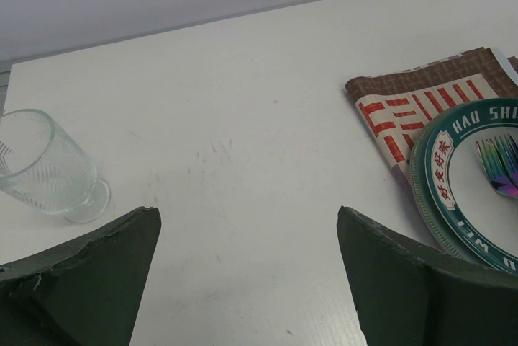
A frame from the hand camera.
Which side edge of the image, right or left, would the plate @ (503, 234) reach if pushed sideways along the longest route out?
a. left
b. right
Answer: a
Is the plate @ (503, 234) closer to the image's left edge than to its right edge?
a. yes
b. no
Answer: b
